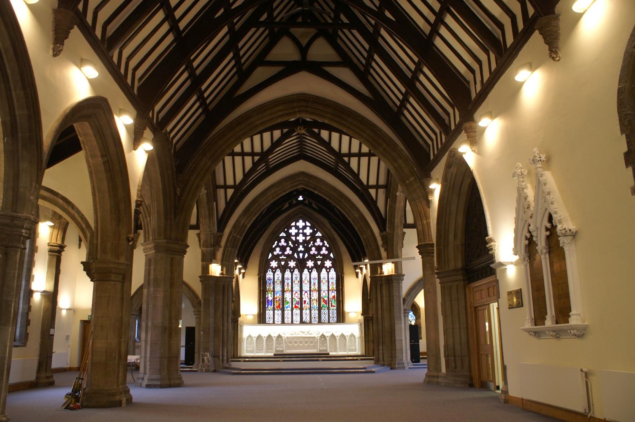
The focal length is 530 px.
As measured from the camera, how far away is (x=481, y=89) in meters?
7.82

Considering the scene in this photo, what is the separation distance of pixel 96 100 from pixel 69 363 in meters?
12.8

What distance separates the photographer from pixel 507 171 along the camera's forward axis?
7.26m

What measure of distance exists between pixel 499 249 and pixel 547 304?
1715mm

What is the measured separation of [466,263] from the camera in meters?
10.1

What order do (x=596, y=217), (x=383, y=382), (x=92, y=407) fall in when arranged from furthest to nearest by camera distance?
1. (x=383, y=382)
2. (x=92, y=407)
3. (x=596, y=217)

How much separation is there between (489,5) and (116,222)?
6056 millimetres

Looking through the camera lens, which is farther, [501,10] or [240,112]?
[240,112]

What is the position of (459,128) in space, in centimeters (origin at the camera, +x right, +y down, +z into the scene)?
(239, -139, 898)

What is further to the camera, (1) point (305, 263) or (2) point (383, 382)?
(1) point (305, 263)

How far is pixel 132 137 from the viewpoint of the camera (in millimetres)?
8398

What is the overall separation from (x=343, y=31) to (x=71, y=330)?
1272 centimetres

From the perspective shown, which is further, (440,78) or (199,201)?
(199,201)

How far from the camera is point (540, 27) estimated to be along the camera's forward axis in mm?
5641

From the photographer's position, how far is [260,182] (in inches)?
685

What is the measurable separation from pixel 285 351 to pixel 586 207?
17.3 metres

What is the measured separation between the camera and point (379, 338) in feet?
54.9

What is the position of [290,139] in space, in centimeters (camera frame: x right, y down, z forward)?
(-81, -217, 1622)

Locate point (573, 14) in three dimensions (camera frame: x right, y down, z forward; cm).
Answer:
(259, -198, 539)

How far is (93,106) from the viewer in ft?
22.5

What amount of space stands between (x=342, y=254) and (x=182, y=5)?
17.8 metres

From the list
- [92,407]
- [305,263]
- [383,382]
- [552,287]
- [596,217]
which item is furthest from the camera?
[305,263]

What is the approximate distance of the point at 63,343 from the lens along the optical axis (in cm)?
1605
